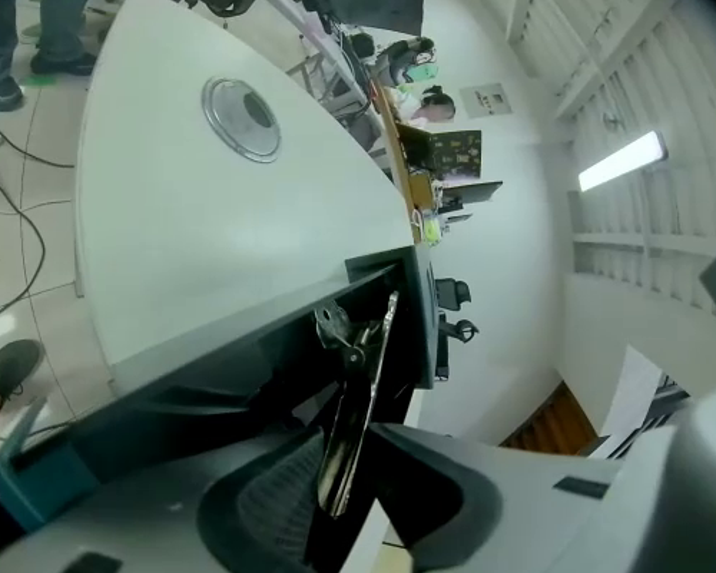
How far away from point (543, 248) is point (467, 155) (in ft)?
10.292

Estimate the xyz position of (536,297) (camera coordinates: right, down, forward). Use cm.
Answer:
(323.4, 10.2, 336.7)

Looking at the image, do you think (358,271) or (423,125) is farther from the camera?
(423,125)

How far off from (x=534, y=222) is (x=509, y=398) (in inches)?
142.47

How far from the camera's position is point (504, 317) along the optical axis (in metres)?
3.602

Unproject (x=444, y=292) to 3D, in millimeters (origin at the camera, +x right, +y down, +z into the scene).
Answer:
(1352, 81, 3293)

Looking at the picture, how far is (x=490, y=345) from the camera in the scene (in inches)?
149.61

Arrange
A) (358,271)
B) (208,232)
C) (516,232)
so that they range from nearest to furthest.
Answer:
1. (208,232)
2. (358,271)
3. (516,232)

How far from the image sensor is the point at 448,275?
150.93 inches

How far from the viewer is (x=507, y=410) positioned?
392.9 cm

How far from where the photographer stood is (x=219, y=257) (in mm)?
115

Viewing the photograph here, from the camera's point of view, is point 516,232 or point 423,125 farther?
point 516,232

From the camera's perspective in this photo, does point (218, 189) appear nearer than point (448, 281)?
Yes

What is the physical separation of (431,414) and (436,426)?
44.3 cm

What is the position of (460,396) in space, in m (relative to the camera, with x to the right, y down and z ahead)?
(2.308, 2.364, 4.200)

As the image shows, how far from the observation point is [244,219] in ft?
0.442

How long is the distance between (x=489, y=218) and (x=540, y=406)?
4.262 m

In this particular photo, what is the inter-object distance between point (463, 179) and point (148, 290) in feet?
6.061

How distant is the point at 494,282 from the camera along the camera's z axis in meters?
3.568

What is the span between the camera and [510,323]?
3.593 metres

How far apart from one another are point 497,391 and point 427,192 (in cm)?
461.1

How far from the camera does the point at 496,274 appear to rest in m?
3.535

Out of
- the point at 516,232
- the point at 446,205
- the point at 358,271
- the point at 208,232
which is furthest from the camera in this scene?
the point at 516,232
